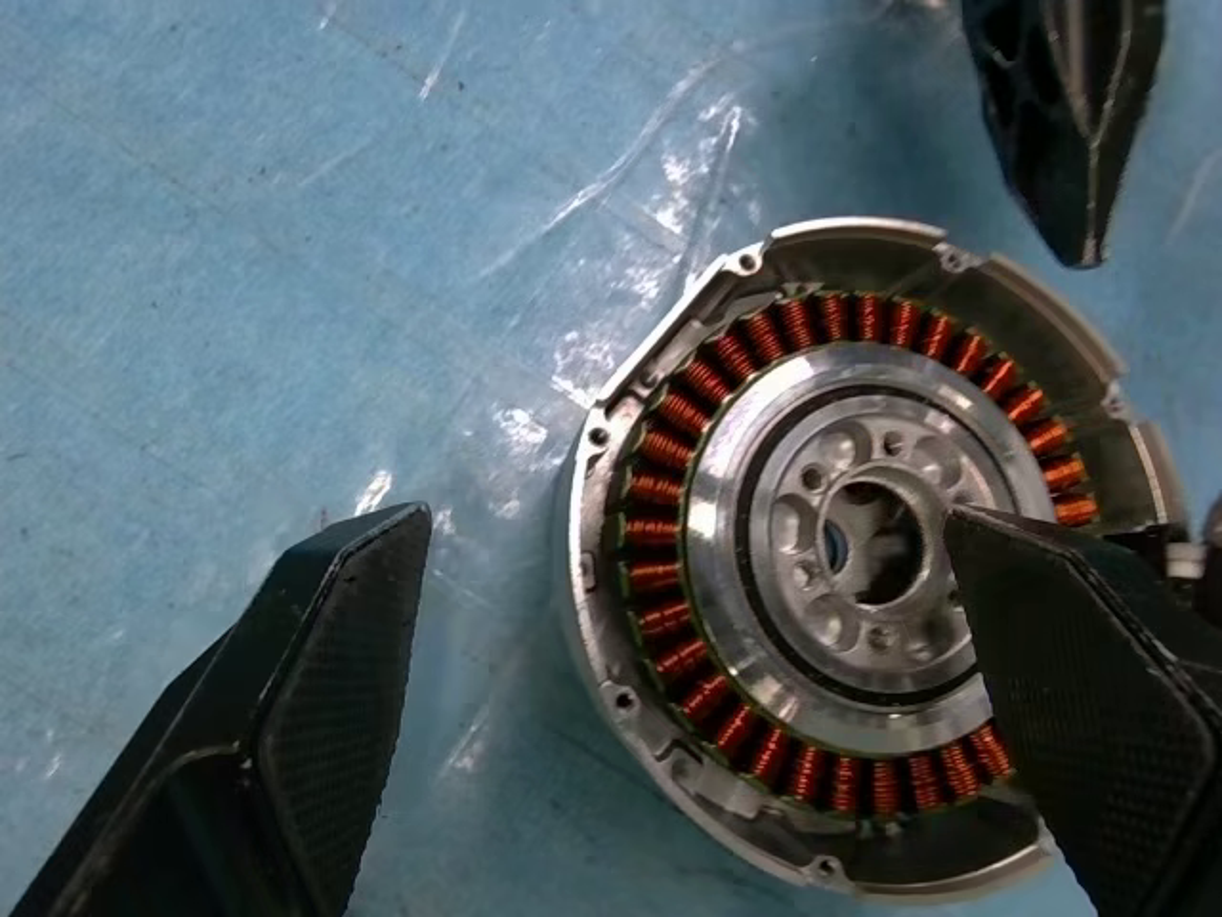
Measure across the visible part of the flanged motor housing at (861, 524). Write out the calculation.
Real size: about 9.2 cm
Endpoints: (733, 849), (968, 254)
Size in the image = sqrt((968 - 733)^2 + (849 - 254)^2) = 640 px
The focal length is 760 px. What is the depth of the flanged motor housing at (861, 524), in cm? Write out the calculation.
Depth = focal length * real size / size in the image = 760 * 9.2 / 640 = 10.9 cm
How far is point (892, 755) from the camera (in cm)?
10.4
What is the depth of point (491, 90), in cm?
13.8
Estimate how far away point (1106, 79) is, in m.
0.109
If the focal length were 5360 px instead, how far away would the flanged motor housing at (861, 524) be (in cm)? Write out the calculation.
Depth = focal length * real size / size in the image = 5360 * 9.2 / 640 = 77.0 cm
